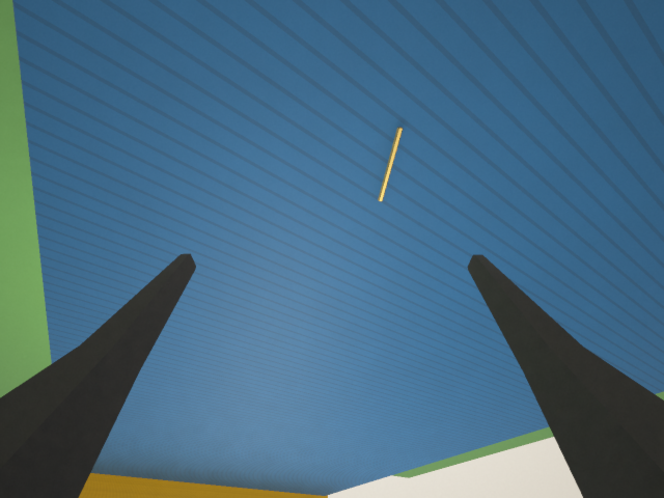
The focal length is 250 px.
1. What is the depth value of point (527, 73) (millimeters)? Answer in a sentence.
Looking through the camera, point (527, 73) is about 146 millimeters away.
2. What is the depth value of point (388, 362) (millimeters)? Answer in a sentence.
Looking through the camera, point (388, 362) is about 350 millimeters away.
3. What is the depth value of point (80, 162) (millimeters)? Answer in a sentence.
Looking through the camera, point (80, 162) is about 175 millimeters away.
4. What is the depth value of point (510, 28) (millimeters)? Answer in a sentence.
Looking through the camera, point (510, 28) is about 134 millimeters away.
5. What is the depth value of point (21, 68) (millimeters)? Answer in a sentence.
Looking through the camera, point (21, 68) is about 142 millimeters away.
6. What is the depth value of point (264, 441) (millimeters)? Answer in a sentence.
Looking through the camera, point (264, 441) is about 558 millimeters away.
